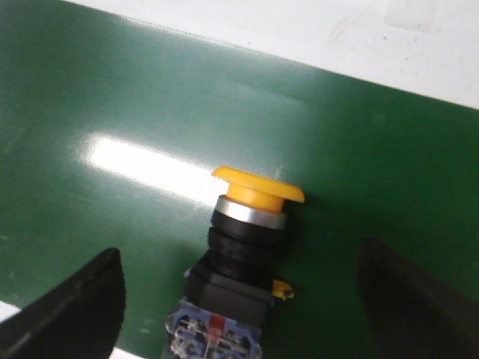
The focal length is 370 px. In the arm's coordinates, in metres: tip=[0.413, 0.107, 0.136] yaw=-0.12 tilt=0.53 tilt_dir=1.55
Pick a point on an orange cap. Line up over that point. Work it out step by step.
Orange cap: pixel (258, 188)
Going straight down, the gripper lands at: (249, 265)
Offset right in the picture ≈ 0.004 m
Offset up in the picture ≈ 0.030 m
Picture right, in the arm's axes = (cos(yaw), sin(yaw)) = (cos(-0.12), sin(-0.12)) = (0.993, -0.120)
Picture up, in the arm's axes = (-sin(yaw), cos(yaw)) = (0.120, 0.993)
Move = offset right × picture right + offset up × picture up = 0.004 × (0.993, -0.120) + 0.030 × (0.120, 0.993) = (0.008, 0.029) m
Target = tip + move = (0.413, 0.107) + (0.008, 0.029) = (0.421, 0.136) m
Distance to move = √(0.008² + 0.029²) = 0.030 m
Lined up to begin with (within 0.02 m)? 0.030 ≥ 0.02, so no
